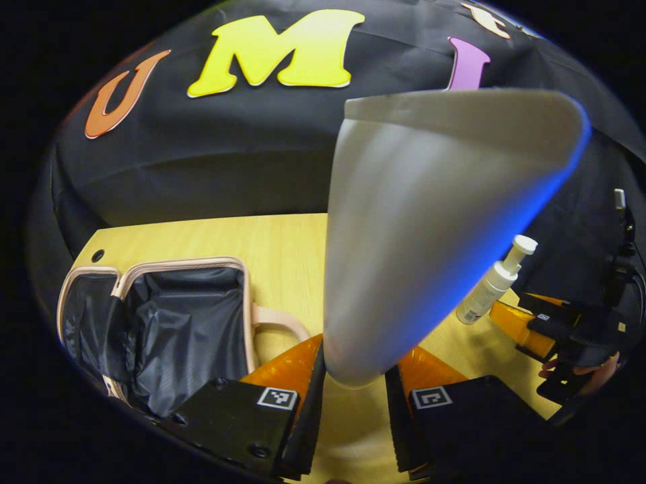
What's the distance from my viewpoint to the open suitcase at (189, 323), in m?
0.252 m
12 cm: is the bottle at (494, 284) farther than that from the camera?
Yes
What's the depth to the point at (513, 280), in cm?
19.6 cm
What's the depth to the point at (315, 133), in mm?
407 mm
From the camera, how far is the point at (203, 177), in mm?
431 mm
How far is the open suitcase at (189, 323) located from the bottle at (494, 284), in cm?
43.4 cm
